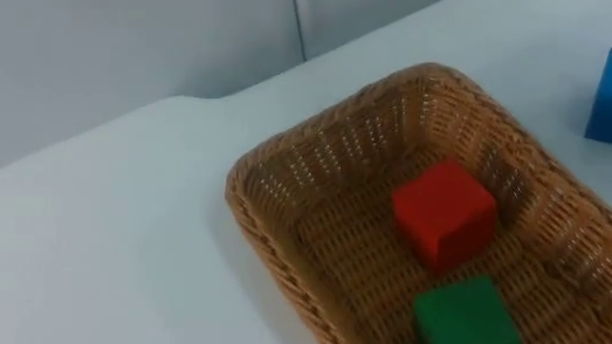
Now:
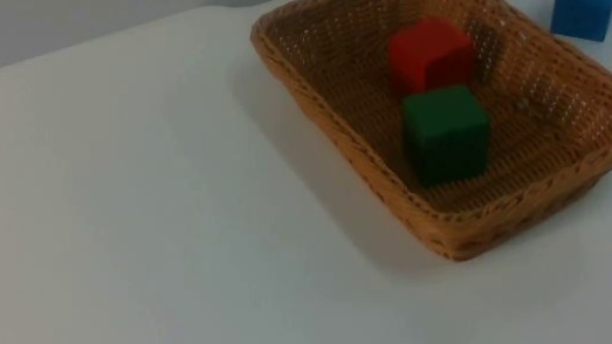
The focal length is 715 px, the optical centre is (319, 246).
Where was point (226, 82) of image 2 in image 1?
[202, 217]
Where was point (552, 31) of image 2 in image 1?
[587, 136]
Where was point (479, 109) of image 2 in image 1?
[506, 318]
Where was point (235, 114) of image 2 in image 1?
[215, 266]
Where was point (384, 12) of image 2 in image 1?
[385, 129]
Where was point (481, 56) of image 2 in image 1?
[504, 195]
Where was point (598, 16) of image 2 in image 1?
out of view
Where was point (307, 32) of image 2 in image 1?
[293, 168]
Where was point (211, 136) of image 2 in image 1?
[187, 301]
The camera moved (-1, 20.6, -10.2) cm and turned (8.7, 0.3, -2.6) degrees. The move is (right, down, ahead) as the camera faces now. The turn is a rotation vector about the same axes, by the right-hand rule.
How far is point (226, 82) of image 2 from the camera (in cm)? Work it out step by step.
In image 1: (202, 217)
Lens distortion: small
With the camera's turn undone = (202, 217) rotated by (-8.7, -0.3, 2.6) degrees = (197, 320)
Parallax in y = 320 - 82 = 238 px
Pixels from centre = 320 - 246 = 74 px
Depth = (focal length · move down - pixels from centre · move ahead) / parallax = (715 · 20.6 - 74 · (-10.2)) / 238 = (14729 - (-754.8)) / 238 = 15483.8 / 238 = 65.1 cm
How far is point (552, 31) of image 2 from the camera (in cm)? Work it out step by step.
In image 1: (587, 136)
Lens distortion: small
With the camera's turn undone = (587, 136) rotated by (-8.7, -0.3, 2.6) degrees = (582, 257)
Parallax in y = 257 - 31 = 226 px
Pixels from centre = 257 - 246 = 11 px
Depth = (focal length · move down - pixels from centre · move ahead) / parallax = (715 · 20.6 - 11 · (-10.2)) / 226 = (14729 - (-112.2)) / 226 = 14841.2 / 226 = 65.7 cm
